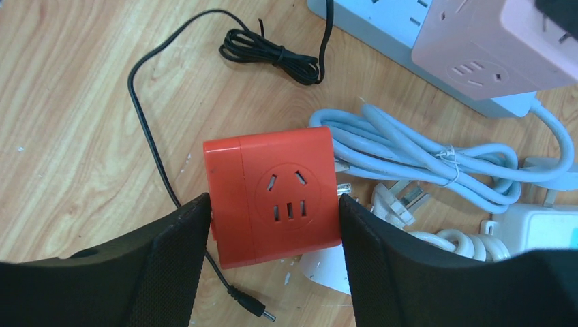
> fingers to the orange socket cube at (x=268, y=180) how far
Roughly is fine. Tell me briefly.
Right now, the orange socket cube at (x=268, y=180) is 3 centimeters from the gripper tips.
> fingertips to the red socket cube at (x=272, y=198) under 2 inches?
Yes
